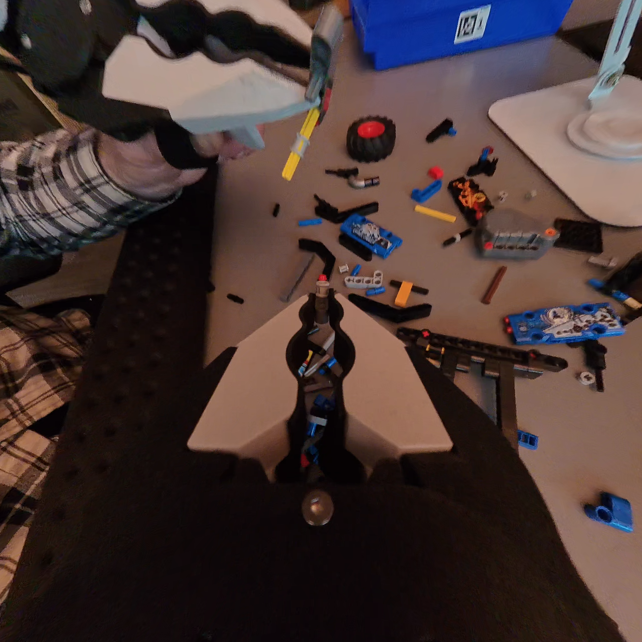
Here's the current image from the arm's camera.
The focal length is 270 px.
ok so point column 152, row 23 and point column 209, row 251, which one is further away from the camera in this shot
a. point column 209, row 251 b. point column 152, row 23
a
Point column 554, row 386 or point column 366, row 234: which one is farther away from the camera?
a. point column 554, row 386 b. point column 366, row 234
b
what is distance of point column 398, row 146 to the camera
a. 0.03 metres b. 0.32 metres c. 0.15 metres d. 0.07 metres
b
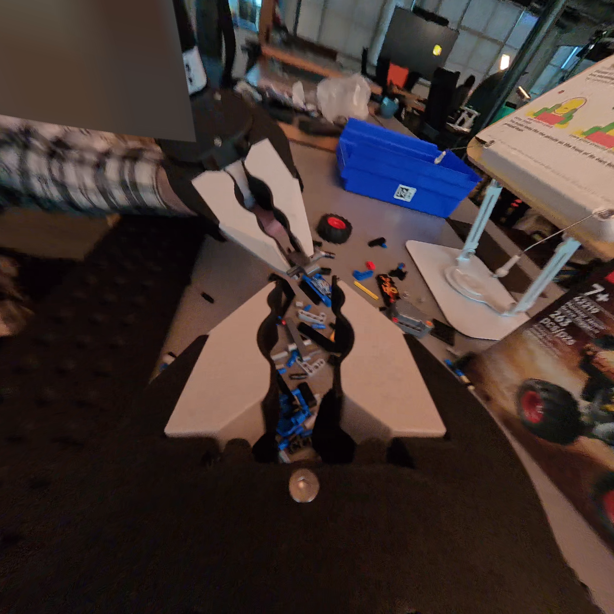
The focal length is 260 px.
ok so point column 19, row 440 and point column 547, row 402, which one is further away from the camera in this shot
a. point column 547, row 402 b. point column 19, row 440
a
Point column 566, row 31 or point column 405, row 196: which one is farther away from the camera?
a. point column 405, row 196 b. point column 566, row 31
b
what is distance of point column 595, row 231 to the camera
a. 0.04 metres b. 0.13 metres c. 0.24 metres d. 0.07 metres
c
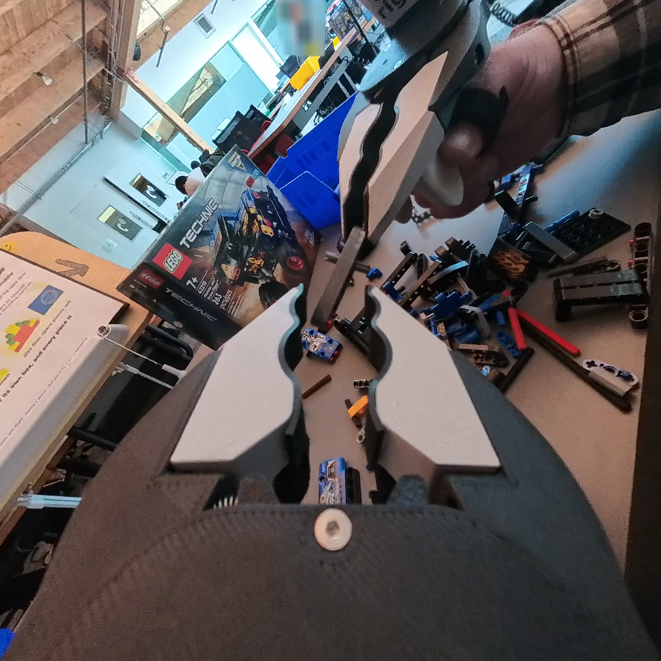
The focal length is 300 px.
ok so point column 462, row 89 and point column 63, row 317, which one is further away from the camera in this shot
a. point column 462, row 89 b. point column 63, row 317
b
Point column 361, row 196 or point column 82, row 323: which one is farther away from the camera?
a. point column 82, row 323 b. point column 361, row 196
a
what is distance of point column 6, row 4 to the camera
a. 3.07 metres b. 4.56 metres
a
